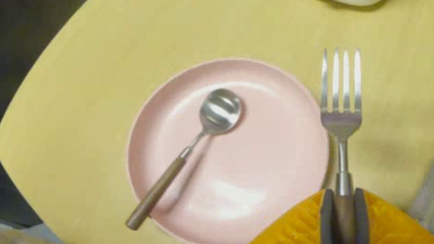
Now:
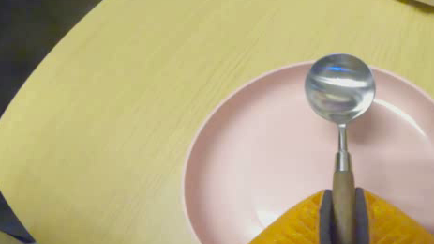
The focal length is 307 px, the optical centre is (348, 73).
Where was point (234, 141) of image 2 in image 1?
[166, 123]
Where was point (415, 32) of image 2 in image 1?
[325, 27]
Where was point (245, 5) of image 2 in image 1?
[188, 8]
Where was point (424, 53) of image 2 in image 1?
[325, 47]
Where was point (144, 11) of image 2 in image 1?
[114, 17]
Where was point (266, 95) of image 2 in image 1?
[189, 87]
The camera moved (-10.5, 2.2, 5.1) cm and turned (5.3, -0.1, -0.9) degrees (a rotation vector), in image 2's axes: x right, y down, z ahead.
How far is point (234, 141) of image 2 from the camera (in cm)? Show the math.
Same point in image 1: (166, 123)
Lens distortion: too large to triangulate
Depth ≈ 22.9 cm
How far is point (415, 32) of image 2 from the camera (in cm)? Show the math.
Same point in image 1: (325, 27)
Lens distortion: too large to triangulate
Depth ≈ 33.0 cm
